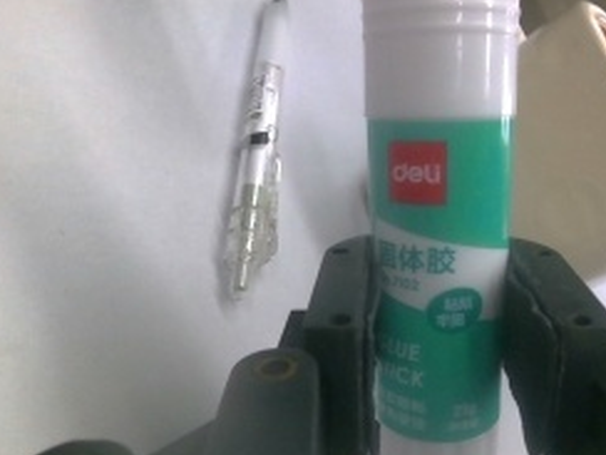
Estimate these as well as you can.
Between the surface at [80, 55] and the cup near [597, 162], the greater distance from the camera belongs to the surface at [80, 55].
